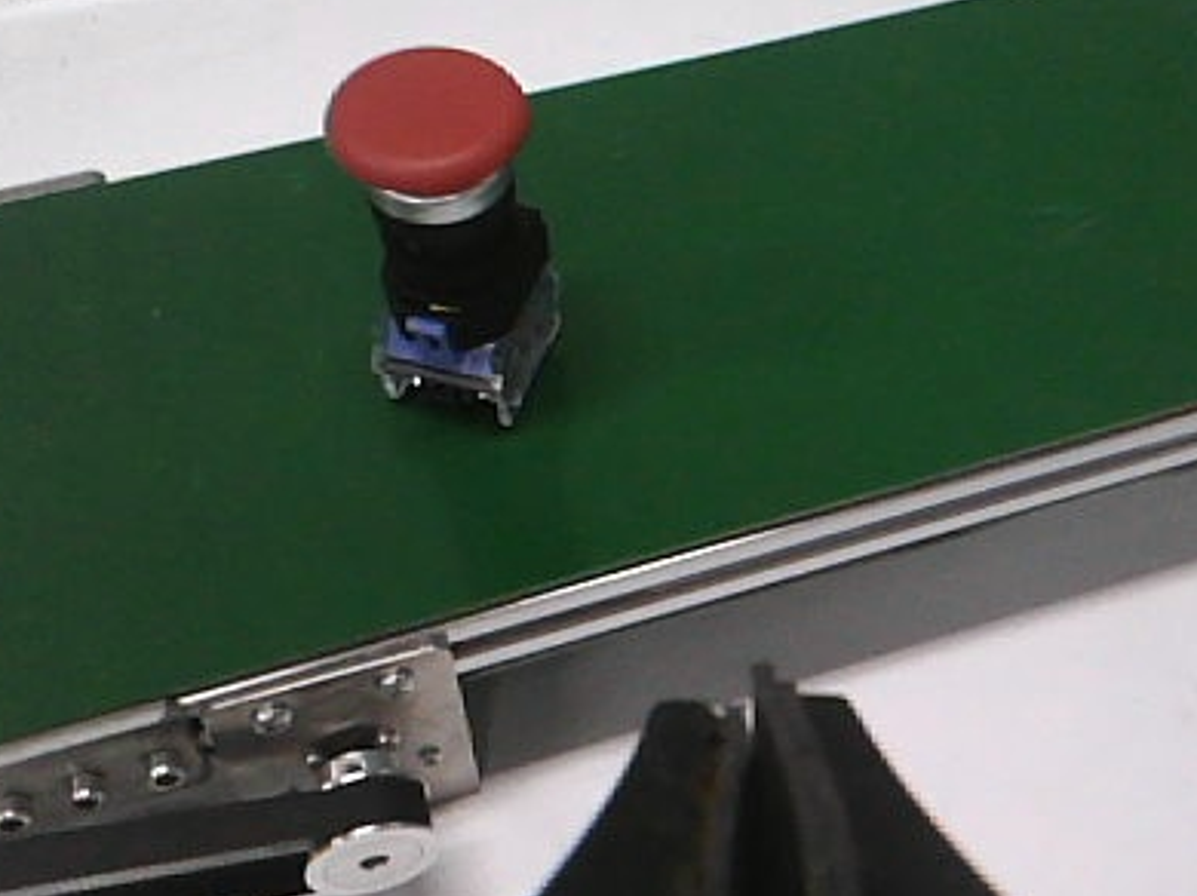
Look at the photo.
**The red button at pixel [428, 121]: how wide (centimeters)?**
3.6 cm

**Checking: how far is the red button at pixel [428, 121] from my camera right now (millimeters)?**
274 mm

